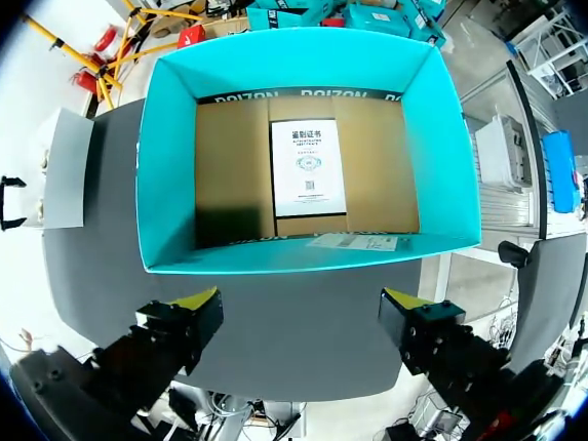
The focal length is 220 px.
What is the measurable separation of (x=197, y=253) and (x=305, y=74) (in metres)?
0.318

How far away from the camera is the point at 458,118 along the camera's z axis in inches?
7.41

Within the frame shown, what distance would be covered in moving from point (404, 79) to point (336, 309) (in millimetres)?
416

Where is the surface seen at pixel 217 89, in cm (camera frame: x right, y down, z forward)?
(-13.3, -22.1, 30.1)

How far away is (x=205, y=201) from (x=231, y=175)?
62 mm

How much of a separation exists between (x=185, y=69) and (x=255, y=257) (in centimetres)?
29.3

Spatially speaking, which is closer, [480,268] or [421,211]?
[421,211]

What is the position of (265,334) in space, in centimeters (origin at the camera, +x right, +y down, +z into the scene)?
(-5.5, 21.2, 35.6)

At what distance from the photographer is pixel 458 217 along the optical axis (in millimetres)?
224

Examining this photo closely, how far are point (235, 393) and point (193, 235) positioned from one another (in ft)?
1.237

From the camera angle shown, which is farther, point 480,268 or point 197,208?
point 480,268

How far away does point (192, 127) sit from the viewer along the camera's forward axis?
1.077 feet

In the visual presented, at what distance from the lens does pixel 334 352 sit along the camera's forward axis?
13.98 inches

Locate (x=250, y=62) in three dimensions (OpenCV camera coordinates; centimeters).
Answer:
(-6.5, -22.7, 24.4)

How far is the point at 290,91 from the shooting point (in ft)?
1.057

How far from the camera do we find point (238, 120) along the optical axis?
1.115ft

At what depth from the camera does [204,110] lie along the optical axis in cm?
33.9

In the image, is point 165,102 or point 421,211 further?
point 421,211

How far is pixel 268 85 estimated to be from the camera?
305mm

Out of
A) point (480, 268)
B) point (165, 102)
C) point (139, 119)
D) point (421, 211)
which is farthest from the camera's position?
point (480, 268)

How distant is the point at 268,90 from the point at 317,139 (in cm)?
12.3

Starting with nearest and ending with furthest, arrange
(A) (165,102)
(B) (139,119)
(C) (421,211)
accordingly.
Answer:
(A) (165,102)
(C) (421,211)
(B) (139,119)

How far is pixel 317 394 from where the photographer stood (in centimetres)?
36.0
